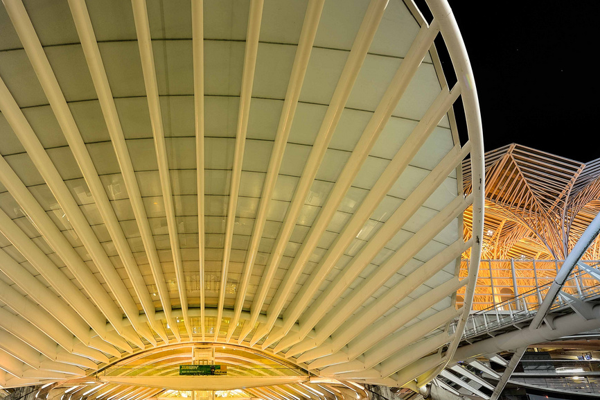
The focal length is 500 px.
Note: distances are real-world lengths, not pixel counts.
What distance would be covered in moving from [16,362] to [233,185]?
19575mm

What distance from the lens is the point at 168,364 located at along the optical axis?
3776 centimetres

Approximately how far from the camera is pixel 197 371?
109ft

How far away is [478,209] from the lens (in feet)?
50.8

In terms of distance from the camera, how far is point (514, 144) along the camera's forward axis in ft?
139

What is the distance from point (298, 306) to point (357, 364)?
583 centimetres

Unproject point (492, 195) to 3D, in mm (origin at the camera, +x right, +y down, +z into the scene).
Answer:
(16177, -574, 47132)

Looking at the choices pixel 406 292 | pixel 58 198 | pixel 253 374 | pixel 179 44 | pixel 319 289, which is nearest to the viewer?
pixel 179 44

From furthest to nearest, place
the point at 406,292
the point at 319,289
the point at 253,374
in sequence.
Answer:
the point at 253,374 → the point at 319,289 → the point at 406,292

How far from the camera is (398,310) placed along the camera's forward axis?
23169mm

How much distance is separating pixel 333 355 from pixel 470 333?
21.9ft

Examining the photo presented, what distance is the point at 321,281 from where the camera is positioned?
69.6ft

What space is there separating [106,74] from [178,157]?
13.7ft

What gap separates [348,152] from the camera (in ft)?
49.9

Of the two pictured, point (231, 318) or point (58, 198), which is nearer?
point (58, 198)

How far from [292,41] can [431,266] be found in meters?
9.93

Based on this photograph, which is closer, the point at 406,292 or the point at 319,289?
the point at 406,292

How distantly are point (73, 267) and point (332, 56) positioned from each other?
12839 mm

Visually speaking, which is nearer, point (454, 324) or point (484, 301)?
point (454, 324)

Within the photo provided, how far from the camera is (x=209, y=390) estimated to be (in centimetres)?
4599

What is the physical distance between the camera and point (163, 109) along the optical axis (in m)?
13.2

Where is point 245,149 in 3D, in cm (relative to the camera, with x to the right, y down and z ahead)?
(-172, -156, 1513)

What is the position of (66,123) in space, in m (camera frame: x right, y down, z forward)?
(-6.03, -1.97, 11.90)
